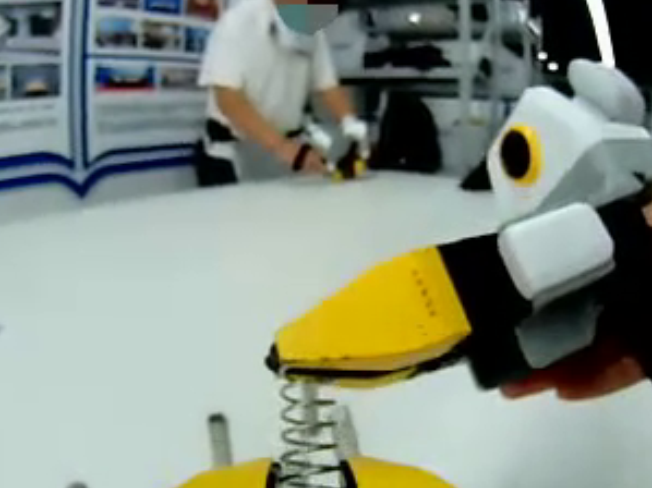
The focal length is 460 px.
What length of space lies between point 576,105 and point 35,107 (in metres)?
2.297

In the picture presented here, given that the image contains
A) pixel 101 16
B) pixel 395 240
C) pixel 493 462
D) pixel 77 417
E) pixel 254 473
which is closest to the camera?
pixel 254 473

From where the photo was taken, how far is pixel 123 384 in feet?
1.129

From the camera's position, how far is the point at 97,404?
31.2 centimetres

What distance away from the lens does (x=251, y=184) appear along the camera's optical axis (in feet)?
4.917

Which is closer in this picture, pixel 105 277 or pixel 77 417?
pixel 77 417

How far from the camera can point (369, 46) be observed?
2603mm

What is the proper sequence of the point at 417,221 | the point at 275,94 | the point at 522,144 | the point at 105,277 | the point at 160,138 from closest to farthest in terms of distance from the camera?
the point at 522,144 < the point at 105,277 < the point at 417,221 < the point at 275,94 < the point at 160,138

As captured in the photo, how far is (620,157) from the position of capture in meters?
0.147

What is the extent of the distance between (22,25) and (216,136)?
1219 mm

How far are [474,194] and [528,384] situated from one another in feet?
4.264

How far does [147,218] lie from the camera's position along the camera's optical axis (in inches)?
38.10

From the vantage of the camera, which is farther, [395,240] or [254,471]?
[395,240]

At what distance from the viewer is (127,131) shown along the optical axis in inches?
89.64

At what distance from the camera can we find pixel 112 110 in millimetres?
2172

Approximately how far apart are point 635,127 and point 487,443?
0.746ft

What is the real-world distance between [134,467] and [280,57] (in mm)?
1474

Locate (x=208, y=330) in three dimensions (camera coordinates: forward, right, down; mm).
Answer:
(455, -119, 88)

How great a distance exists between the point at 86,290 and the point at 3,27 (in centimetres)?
187.3

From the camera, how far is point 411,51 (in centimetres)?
228.1

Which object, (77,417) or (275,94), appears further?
(275,94)

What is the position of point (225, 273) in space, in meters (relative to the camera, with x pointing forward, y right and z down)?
(0.631, -0.139, 0.041)

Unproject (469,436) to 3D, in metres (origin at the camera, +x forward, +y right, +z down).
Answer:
(0.296, 0.103, 0.135)
